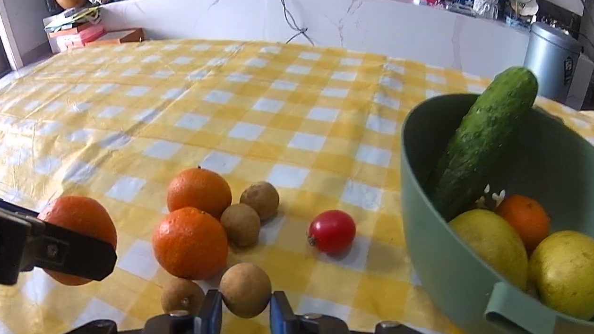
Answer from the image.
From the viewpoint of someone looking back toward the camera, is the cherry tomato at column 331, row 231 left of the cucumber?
no
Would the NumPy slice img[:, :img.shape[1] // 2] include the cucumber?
no
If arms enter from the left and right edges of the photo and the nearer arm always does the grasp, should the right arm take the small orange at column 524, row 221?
yes
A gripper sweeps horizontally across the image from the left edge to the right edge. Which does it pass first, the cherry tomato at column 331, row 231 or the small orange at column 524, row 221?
the cherry tomato
